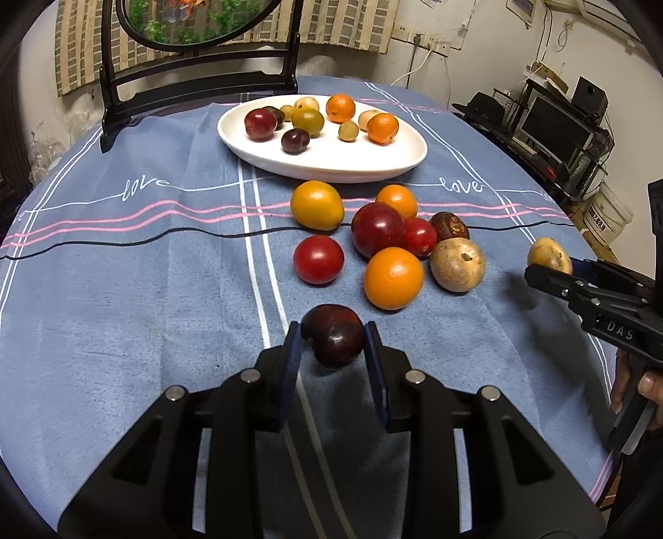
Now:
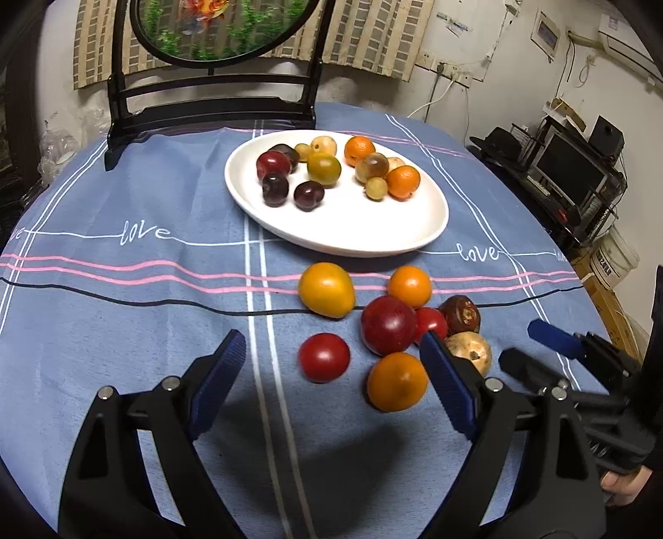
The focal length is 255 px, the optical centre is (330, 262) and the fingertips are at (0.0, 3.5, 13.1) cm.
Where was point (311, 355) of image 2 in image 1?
[306, 256]
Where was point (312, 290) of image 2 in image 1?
[303, 202]
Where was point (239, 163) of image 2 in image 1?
[229, 122]
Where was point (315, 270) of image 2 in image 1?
[304, 186]
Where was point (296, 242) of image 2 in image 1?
[286, 173]
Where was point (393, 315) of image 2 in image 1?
[382, 215]
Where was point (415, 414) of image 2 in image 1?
[417, 317]
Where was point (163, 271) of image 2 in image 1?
[164, 208]
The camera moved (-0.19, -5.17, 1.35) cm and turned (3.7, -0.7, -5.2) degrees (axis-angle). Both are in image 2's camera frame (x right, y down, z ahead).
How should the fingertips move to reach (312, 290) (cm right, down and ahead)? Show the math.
Same point in image 1: (303, 202)
Lens distortion: small
Corrected for the turn = (303, 202) rotated by (-3.7, 0.7, 5.2) degrees = (311, 217)
Shift in y = 217 - 290 = -73 px
Pixels from centre = 217 - 262 = -45 px
Depth = (focal length · move down - pixels from centre · move ahead) / shift = (255 · (-5.17) - (-45) · 1.35) / (-73) = (-1318.35 - (-60.75)) / (-73) = -1257.6 / (-73) = 17.2 cm
Right of the camera = (x - centre x) · depth / focal length = (312 - 330) · 17.2 / 255 = -1.2 cm
Down from the camera = (y - centre y) · depth / focal length = (290 - 262) · 17.2 / 255 = 1.9 cm
From the fingertips = (right, down, depth) - fingertips = (-1.2, 1.9, 17.2) - (0.0, 3.5, 13.1) = (-1.2, -1.6, 4.1) cm
Is that point where the fingertips would close? no
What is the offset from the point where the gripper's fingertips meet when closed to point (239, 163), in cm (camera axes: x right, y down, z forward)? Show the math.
Same point in image 1: (229, 122)
Lens distortion: too large to triangulate
Depth by eye ≈ 26.1 cm
Right of the camera ≈ -10.4 cm
Down from the camera ≈ -11.3 cm
From the fingertips = (right, down, depth) - fingertips = (-10.4, -11.3, 26.1) - (0.0, 3.5, 13.1) = (-10.4, -14.8, 13.0) cm
Is that point where the fingertips would close? no
